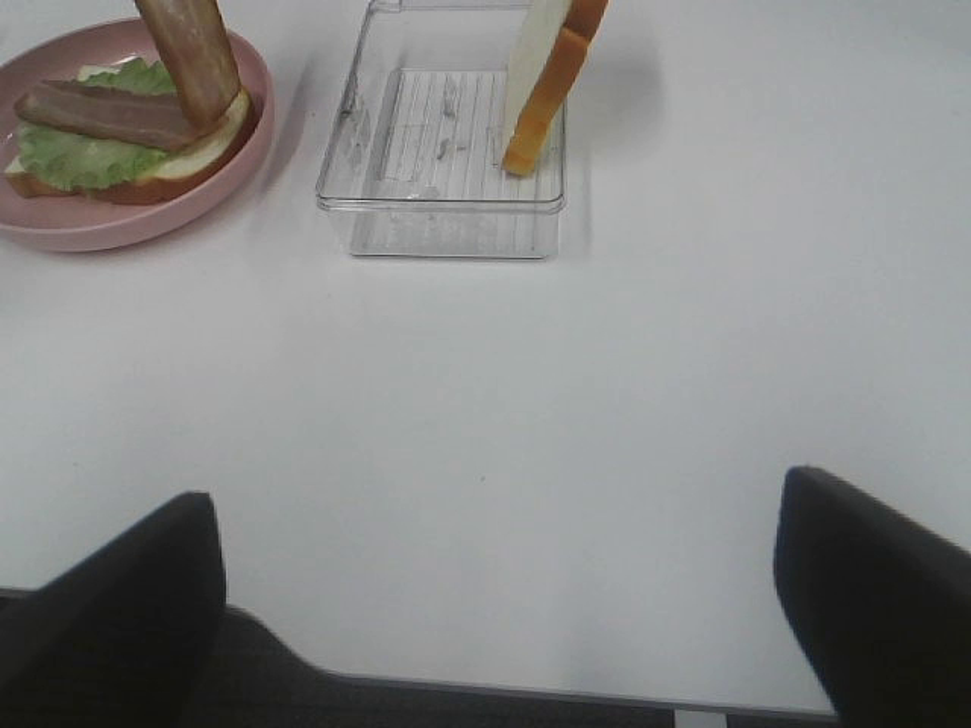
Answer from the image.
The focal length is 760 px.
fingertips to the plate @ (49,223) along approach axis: 34.8 cm.
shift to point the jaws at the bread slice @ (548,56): 3.9 cm to the right / 6.7 cm up.
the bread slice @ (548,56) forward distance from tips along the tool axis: 31.3 cm.
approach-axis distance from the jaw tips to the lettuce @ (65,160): 35.6 cm.
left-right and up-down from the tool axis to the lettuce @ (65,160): 23.6 cm to the left / 1.0 cm up.
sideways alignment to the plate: 24.9 cm to the left.
